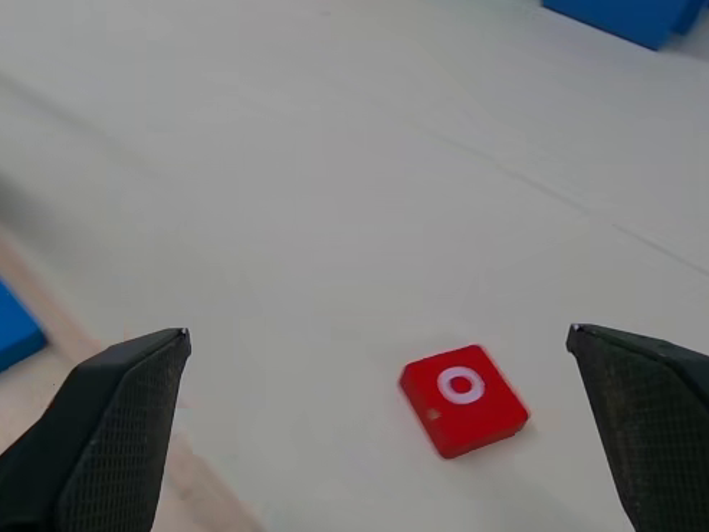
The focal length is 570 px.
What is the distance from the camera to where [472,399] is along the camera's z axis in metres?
0.188

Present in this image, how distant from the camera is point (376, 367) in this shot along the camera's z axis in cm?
20.7

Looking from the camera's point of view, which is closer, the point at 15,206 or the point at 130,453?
the point at 130,453

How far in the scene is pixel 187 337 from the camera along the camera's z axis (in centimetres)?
10.2

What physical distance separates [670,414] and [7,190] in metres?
0.251

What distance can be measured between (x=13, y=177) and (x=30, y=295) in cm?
7.9

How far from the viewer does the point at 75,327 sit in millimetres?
187

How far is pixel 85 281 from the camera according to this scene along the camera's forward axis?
8.17 inches

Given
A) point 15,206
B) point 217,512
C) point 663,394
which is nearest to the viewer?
point 663,394

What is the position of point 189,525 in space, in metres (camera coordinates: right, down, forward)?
(-0.044, 0.069, 0.145)

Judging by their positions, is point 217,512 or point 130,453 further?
point 217,512

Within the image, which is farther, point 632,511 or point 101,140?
point 101,140

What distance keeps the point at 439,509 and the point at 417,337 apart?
68mm

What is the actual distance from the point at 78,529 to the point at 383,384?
15.1cm

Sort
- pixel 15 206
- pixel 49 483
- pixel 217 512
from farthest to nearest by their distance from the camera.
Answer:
pixel 15 206, pixel 217 512, pixel 49 483

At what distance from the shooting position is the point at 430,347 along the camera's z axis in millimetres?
219

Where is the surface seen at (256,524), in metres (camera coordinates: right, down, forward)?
(-0.028, 0.074, 0.156)

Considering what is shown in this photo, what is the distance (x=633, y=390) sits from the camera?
86mm

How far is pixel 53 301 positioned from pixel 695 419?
0.191 metres

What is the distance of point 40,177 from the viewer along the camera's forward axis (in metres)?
0.241

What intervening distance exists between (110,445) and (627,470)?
0.075 metres

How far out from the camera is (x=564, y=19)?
489 millimetres

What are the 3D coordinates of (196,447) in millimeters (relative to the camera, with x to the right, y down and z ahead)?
(-49, 56, 170)
